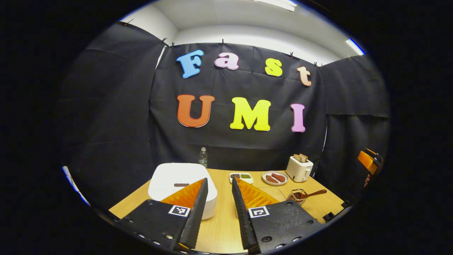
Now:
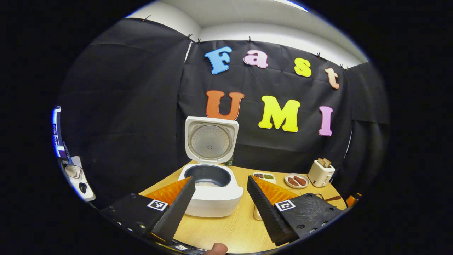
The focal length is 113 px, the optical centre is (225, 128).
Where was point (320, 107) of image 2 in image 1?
[291, 105]
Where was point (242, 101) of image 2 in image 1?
[212, 104]
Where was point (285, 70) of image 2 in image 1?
[255, 71]
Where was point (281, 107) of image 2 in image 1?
[252, 108]
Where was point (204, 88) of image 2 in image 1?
[175, 92]
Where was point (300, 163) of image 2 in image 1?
[276, 161]
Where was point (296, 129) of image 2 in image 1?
[268, 128]
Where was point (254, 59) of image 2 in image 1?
[225, 62]
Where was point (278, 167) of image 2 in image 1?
[254, 166]
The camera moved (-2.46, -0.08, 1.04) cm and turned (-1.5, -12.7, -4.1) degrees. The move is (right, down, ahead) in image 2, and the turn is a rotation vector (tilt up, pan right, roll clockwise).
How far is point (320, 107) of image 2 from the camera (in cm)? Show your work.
Match in image 1: (291, 105)
Lens distortion: too large to triangulate
Depth ≈ 69.6 cm
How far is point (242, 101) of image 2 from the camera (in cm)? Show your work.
Match in image 1: (212, 104)
Lens distortion: too large to triangulate
Depth ≈ 85.6 cm
